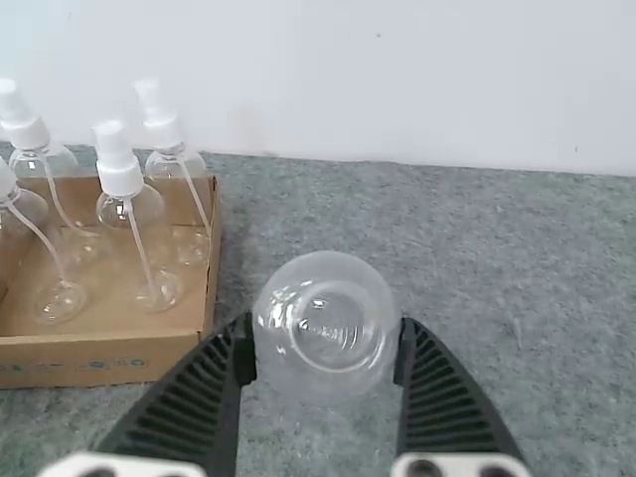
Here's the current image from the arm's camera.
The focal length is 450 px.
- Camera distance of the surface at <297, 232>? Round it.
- 40cm.
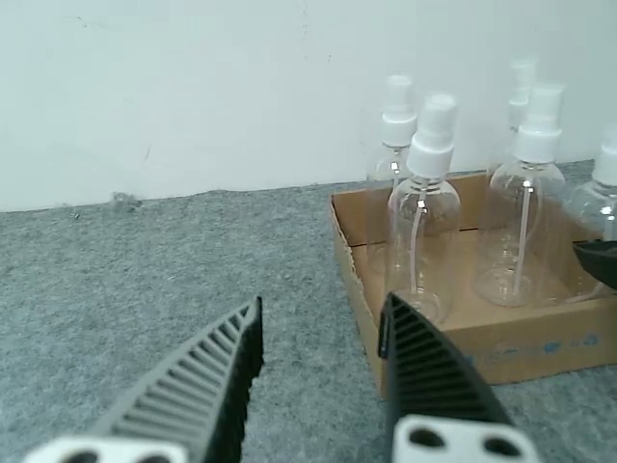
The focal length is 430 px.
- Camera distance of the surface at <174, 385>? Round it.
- 9cm.
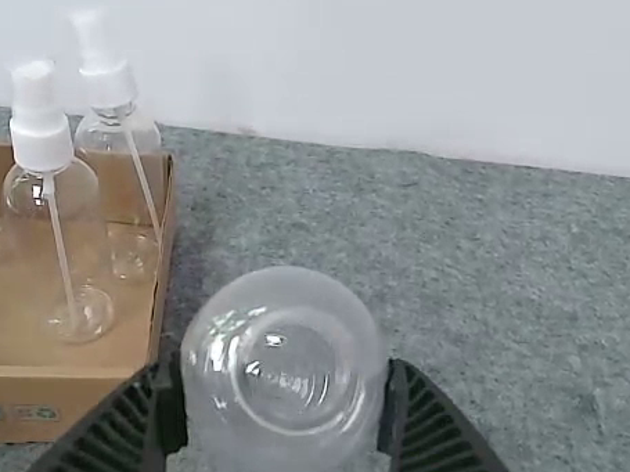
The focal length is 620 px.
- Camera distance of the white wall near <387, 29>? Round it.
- 42cm.
